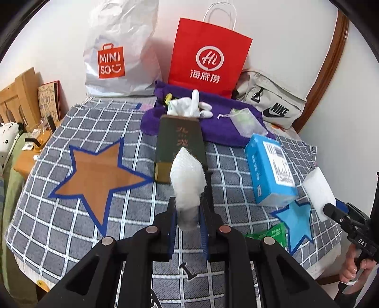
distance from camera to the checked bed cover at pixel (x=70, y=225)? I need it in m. About 0.16 m.
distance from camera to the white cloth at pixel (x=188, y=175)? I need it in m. About 0.13 m.
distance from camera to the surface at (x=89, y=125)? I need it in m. About 0.29 m.
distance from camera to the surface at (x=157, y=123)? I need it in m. About 0.29 m.
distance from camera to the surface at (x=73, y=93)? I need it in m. About 0.48 m.
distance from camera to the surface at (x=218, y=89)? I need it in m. About 0.43 m.
